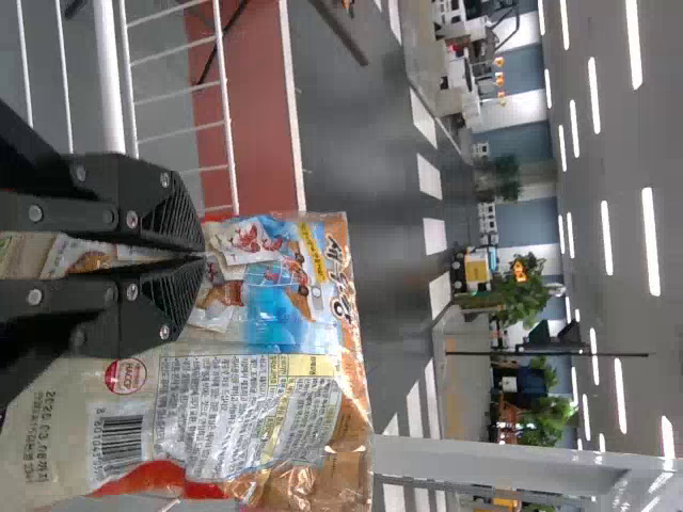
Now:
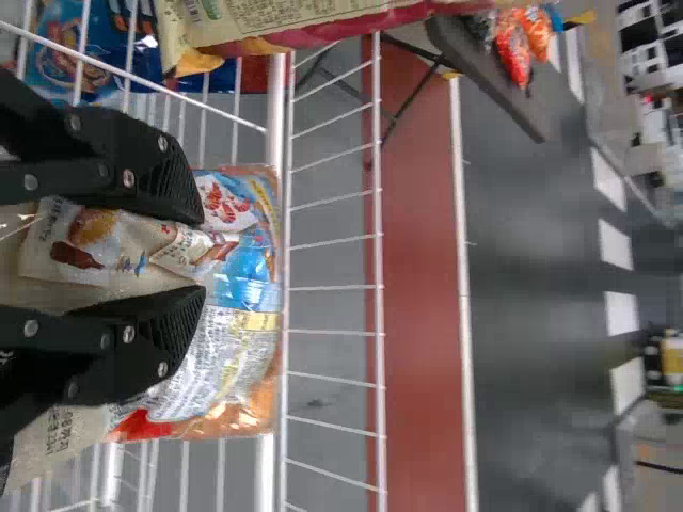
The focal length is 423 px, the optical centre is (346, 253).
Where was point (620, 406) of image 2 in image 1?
[434, 313]
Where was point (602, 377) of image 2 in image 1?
[421, 289]
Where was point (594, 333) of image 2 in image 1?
[414, 253]
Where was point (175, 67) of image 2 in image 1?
out of view
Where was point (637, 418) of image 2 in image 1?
[447, 320]
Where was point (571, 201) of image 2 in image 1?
[393, 136]
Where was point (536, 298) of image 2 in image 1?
[366, 224]
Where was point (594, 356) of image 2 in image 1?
[415, 273]
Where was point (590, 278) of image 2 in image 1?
[409, 206]
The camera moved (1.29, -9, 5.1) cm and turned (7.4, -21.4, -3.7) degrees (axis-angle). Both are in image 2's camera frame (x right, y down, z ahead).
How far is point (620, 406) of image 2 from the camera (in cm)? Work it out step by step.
Match in image 1: (434, 313)
Lens distortion: small
With the camera's turn undone = (434, 313) rotated by (-7.4, 21.4, 3.7) degrees = (621, 399)
Shift in y = 399 - 406 = -7 px, too small to triangulate
Estimated depth ~ 454.4 cm
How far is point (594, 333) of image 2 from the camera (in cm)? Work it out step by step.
Match in image 1: (414, 253)
Lens distortion: small
With the camera's turn undone = (414, 253) rotated by (-7.4, 21.4, 3.7) degrees = (595, 323)
Shift in y = 323 - 333 = -10 px
Pixels from centre = 323 - 253 = 70 px
Depth = (focal length * move down - pixels from centre * move ahead) / shift = (423 * (-9) - 70 * 5.1) / (-10) = (-3807 - 357) / (-10) = -4164 / (-10) = 416.4 cm
